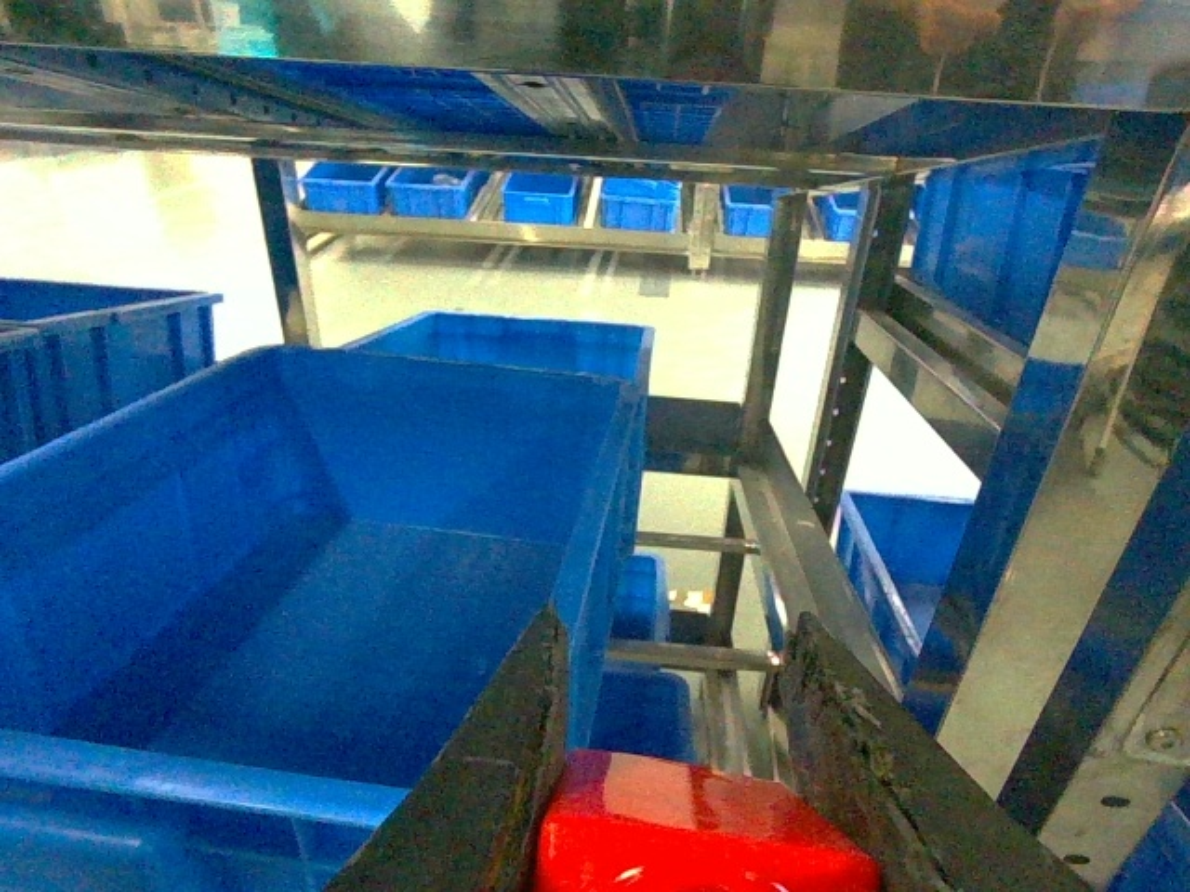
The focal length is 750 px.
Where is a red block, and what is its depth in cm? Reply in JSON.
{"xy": [698, 826], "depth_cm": 7.2}
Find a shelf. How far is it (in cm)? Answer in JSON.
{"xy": [766, 335], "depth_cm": 97.3}
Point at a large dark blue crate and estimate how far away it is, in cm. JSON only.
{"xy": [281, 560], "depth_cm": 62.5}
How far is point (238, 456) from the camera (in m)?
0.60
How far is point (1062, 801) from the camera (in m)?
0.35
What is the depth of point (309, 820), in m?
0.21
